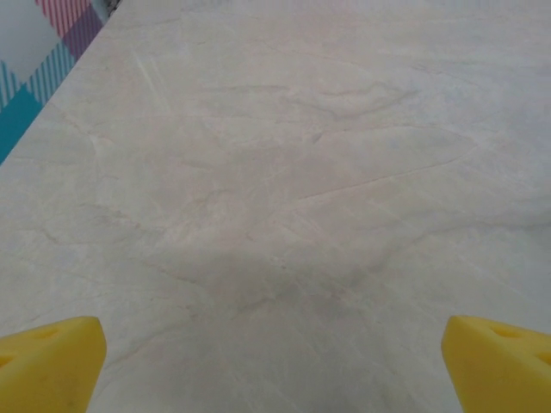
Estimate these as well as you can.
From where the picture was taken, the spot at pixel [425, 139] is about 223 mm away.
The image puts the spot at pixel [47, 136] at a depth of 289 mm.
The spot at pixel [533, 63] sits 246 mm from the camera.
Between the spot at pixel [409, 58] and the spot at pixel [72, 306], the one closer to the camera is the spot at pixel [72, 306].
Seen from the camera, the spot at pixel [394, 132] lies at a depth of 231 mm.
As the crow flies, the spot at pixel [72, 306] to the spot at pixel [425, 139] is 243 mm.
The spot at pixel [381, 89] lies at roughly 256 mm from the camera.
